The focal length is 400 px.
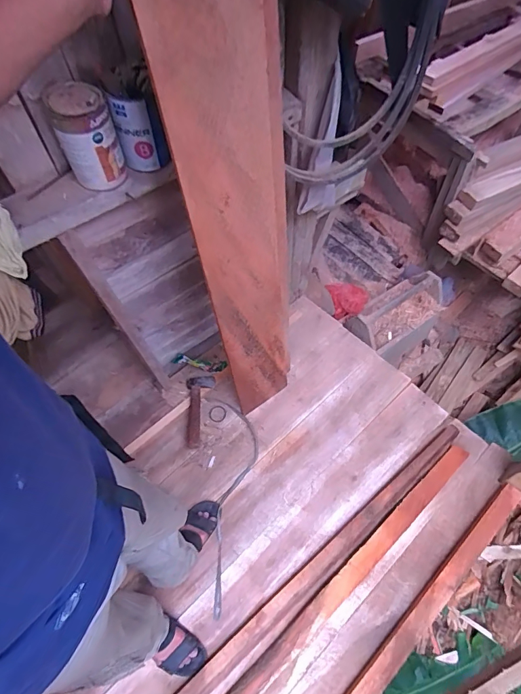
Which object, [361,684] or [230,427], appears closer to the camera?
[361,684]

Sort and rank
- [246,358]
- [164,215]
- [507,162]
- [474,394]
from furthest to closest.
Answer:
1. [474,394]
2. [507,162]
3. [246,358]
4. [164,215]

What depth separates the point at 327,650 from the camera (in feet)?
3.39

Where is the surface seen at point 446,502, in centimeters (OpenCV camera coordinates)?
(62.3, 52.3, 124.8)

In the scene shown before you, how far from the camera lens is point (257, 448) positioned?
137.0 cm

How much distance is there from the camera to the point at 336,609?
1057mm

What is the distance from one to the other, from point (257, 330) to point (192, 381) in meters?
0.47

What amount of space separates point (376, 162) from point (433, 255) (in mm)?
637

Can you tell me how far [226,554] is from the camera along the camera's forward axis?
1.19 m

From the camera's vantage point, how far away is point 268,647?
1.03 metres

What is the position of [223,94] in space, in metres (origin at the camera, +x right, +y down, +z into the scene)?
(-0.054, -0.392, 0.705)

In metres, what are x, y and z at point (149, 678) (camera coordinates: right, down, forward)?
(-0.299, 0.899, 1.007)

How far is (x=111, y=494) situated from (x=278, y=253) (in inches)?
28.54

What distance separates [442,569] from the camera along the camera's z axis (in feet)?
3.59

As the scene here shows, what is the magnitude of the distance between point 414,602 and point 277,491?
1.719ft

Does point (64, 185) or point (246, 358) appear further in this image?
point (246, 358)

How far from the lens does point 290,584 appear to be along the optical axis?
111.8 cm

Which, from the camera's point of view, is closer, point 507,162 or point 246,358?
point 246,358

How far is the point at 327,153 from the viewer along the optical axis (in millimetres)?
1068

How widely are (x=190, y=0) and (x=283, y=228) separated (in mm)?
471

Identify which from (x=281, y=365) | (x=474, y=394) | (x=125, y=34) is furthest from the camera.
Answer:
(x=474, y=394)

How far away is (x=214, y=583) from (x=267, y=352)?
2.369 ft

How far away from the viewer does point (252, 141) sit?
78.9cm
